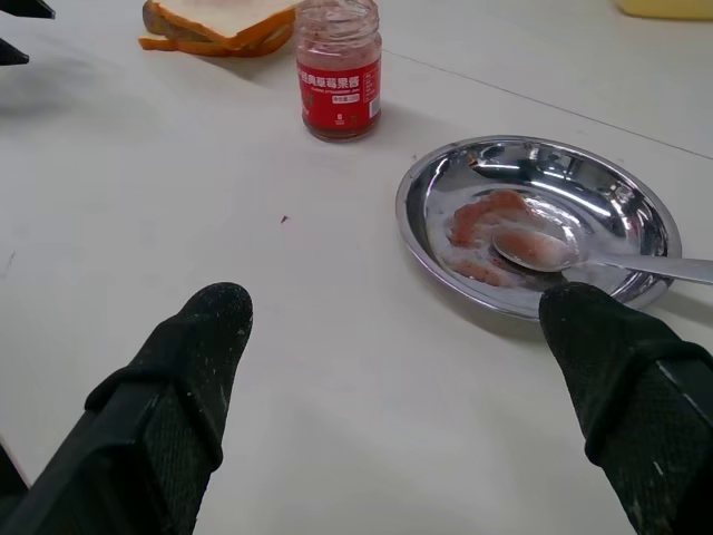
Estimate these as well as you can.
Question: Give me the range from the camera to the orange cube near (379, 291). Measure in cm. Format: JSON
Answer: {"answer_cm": null}

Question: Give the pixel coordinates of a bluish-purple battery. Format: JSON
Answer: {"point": null}

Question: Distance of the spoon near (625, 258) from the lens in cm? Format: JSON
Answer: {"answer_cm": 21.0}

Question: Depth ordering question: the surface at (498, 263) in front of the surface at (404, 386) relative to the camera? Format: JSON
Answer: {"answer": false}

